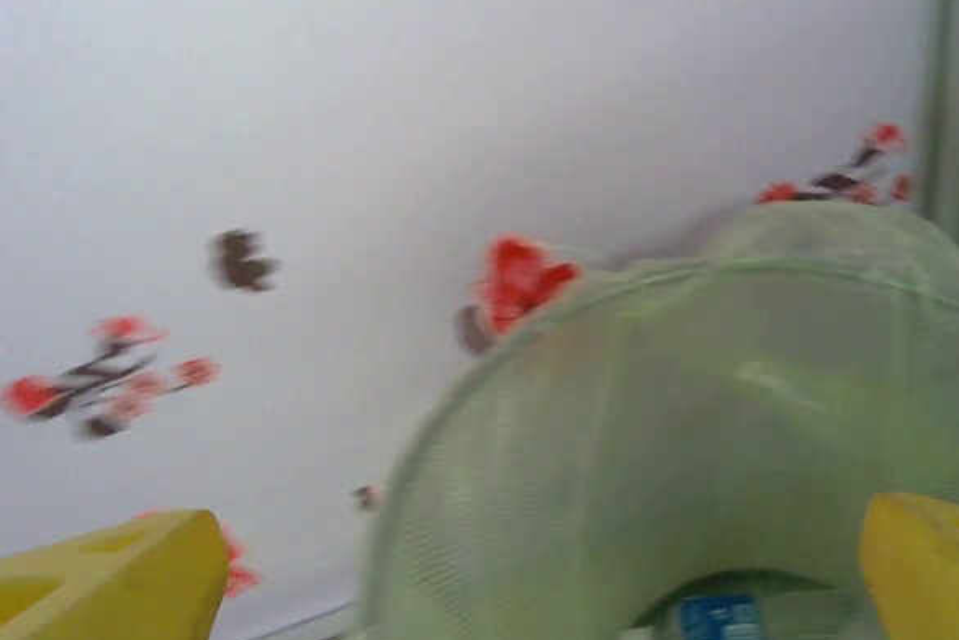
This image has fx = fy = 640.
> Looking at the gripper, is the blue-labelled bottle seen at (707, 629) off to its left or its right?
right
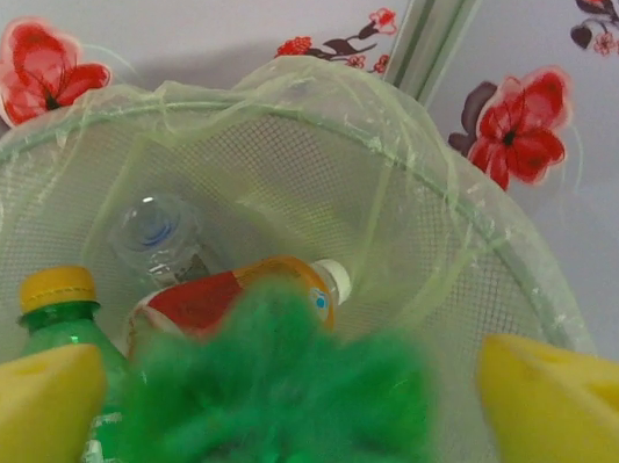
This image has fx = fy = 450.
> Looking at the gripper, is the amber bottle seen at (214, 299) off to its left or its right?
left
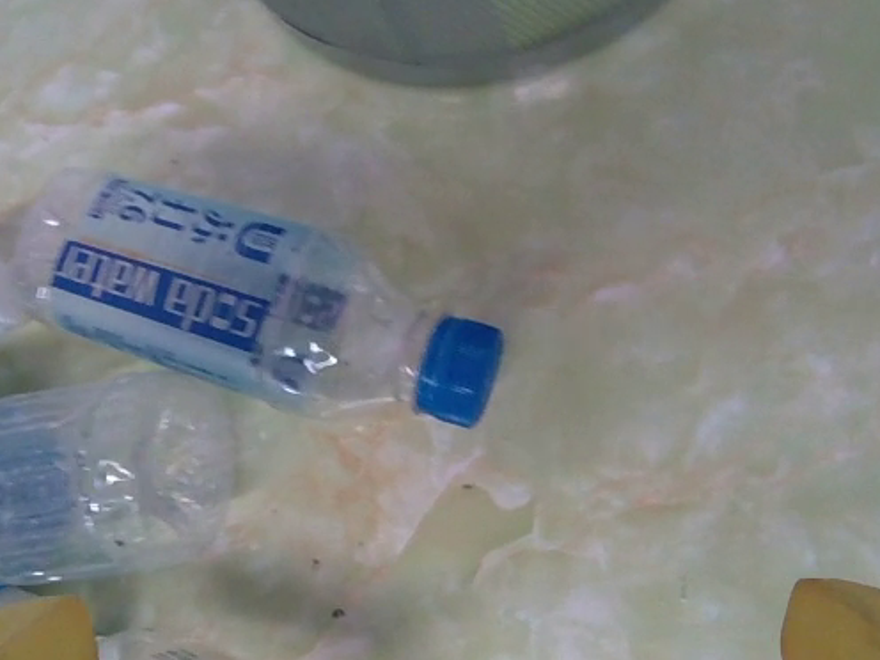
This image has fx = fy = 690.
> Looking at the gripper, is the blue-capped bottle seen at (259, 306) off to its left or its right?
left
